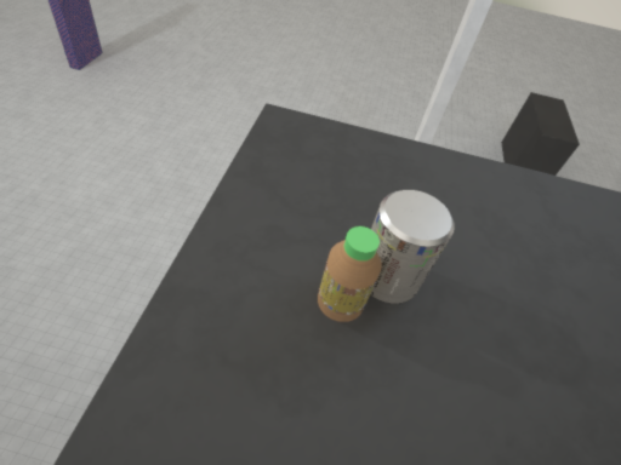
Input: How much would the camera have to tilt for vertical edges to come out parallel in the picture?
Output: approximately 49°
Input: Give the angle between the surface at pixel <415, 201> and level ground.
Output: approximately 0°
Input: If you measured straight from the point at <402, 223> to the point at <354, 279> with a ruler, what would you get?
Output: approximately 69 mm
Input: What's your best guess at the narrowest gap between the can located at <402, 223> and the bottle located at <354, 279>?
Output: approximately 4 mm
